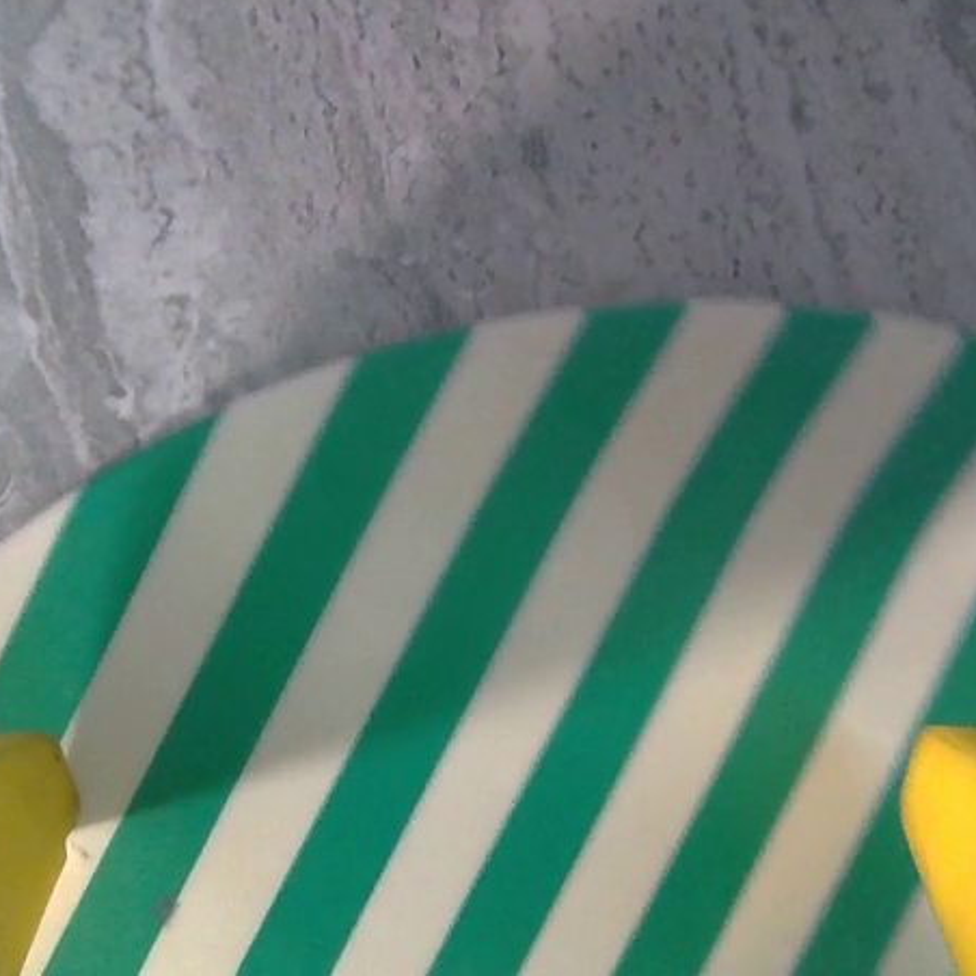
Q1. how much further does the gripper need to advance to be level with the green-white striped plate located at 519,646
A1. 0.011 m.

